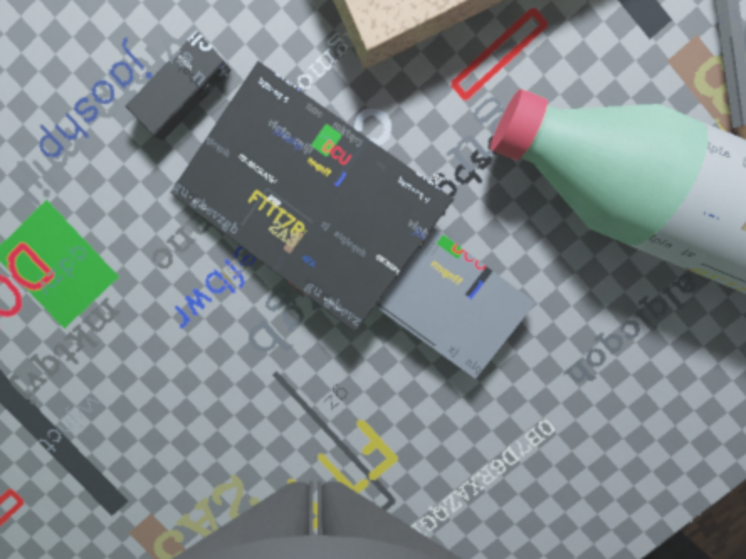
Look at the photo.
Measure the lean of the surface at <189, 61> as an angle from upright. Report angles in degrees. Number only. 90
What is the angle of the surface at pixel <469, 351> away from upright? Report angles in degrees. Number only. 90
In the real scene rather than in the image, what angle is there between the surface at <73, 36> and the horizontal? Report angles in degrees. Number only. 0
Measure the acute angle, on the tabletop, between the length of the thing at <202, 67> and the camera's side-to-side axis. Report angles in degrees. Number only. 43
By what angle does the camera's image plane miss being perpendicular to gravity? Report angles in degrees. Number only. 6
